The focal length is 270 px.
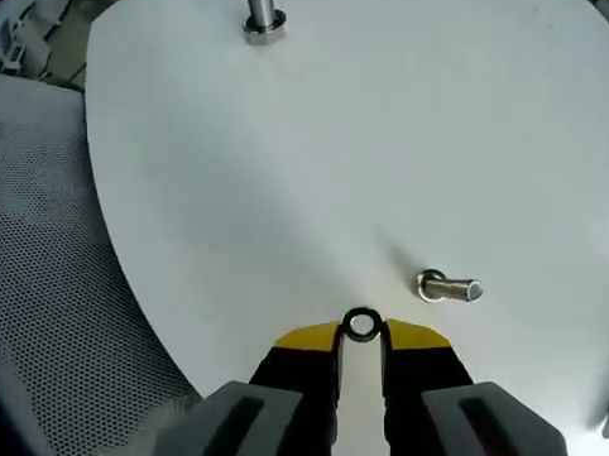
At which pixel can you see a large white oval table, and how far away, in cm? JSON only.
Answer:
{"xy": [455, 90], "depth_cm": 17.0}

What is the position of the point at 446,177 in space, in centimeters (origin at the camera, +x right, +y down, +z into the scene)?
(9.6, -3.4, 16.1)

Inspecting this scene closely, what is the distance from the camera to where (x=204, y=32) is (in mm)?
197

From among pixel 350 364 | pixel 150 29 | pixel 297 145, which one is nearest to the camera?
pixel 350 364

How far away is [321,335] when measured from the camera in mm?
96

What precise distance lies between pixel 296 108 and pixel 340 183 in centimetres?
6.5

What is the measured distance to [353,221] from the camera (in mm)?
161

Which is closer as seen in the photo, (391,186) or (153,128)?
(391,186)

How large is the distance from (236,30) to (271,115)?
11.2cm

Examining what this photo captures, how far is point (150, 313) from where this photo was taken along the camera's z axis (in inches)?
6.38

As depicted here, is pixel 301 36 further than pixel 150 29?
No

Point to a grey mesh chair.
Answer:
(27, 317)

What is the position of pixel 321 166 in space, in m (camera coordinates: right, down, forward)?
(0.011, -0.040, 0.168)

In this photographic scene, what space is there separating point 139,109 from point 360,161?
0.197 m

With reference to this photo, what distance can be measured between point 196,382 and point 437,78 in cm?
29.4

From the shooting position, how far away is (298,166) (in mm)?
169

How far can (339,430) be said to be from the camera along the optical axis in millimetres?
143

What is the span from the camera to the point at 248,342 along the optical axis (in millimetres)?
156

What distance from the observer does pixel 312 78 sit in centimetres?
17.8
